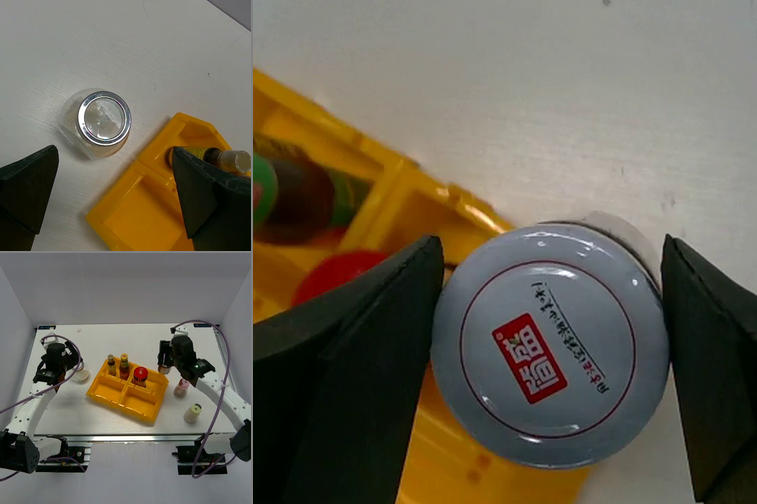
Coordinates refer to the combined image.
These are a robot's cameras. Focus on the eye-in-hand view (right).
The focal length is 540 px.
the silver-lidded jar near x=549, y=342 width estimate: 5.8 centimeters.
